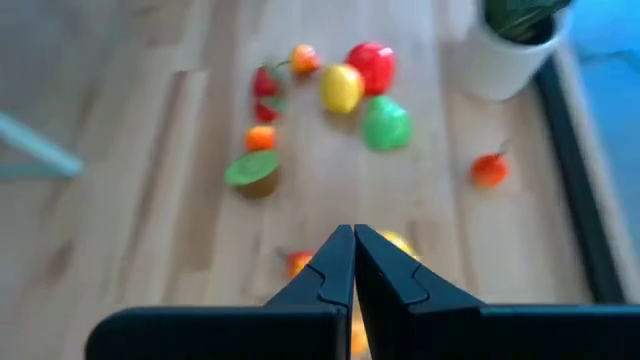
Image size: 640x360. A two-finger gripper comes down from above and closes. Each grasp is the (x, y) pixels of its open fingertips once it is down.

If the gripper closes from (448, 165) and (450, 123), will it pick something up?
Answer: No

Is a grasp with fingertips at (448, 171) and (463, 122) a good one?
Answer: No

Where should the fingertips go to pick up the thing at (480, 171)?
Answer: [[462, 157], [508, 192]]

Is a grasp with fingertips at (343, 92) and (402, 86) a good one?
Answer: No

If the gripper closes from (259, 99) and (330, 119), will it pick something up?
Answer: No

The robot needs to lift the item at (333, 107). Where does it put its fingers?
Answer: [[310, 100], [369, 95]]

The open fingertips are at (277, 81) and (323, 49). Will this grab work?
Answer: No

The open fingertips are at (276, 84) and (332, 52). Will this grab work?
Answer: No

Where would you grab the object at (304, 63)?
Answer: [[286, 76], [321, 57]]

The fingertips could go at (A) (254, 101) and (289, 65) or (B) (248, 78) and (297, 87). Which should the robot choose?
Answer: B

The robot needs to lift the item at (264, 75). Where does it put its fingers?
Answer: [[239, 90], [296, 95]]

